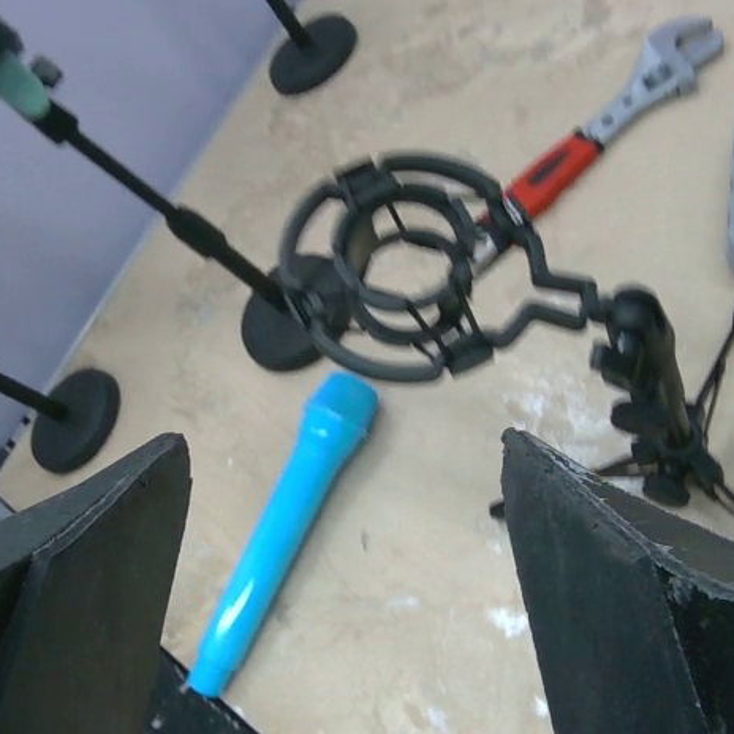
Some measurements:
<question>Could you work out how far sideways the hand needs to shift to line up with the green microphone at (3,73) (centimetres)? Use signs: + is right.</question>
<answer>-16.9</answer>
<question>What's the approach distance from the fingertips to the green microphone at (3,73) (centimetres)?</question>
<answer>25.7</answer>
